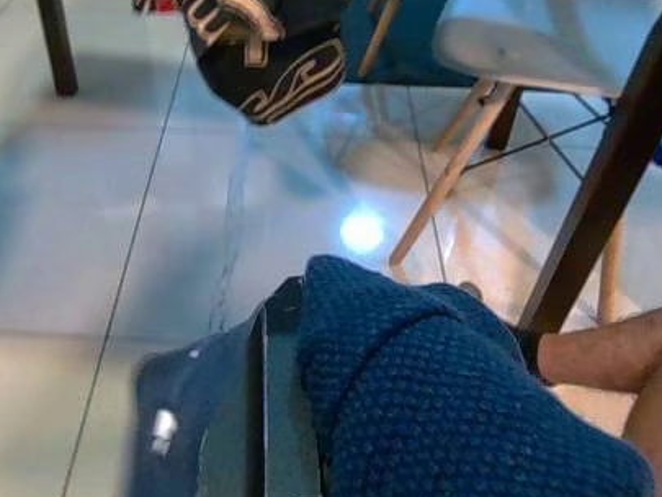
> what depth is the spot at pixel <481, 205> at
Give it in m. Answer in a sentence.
From where the picture was taken, the spot at pixel <481, 205> is about 1.361 m away.
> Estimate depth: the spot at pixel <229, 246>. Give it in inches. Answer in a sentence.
Seen from the camera, the spot at pixel <229, 246> lies at a depth of 47.6 in.
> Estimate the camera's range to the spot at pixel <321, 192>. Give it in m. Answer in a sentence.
The depth of the spot at pixel <321, 192> is 1.335 m.
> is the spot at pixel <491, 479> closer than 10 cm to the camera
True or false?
True
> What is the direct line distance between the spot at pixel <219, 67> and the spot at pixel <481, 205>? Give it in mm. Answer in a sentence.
The straight-line distance between the spot at pixel <219, 67> and the spot at pixel <481, 205> is 849 mm.
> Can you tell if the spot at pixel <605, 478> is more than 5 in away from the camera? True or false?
False
